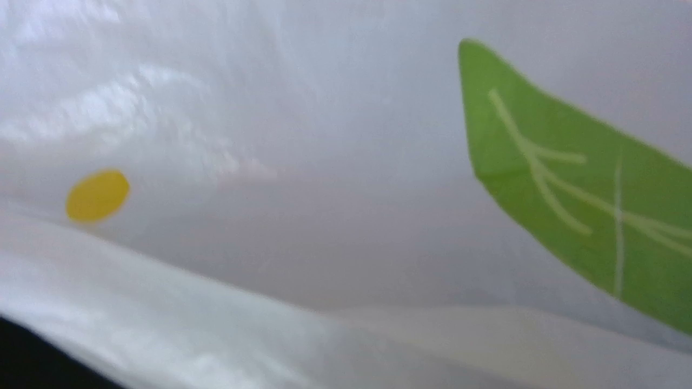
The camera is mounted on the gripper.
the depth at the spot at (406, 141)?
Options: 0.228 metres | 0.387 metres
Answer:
0.228 metres
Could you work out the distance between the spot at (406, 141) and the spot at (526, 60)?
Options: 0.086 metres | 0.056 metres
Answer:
0.086 metres
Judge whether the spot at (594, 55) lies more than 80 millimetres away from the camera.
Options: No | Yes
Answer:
Yes
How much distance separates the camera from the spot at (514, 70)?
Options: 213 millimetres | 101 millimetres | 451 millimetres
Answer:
213 millimetres
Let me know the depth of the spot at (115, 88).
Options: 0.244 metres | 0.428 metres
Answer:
0.244 metres
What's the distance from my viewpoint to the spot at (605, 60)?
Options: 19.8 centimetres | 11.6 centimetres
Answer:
19.8 centimetres
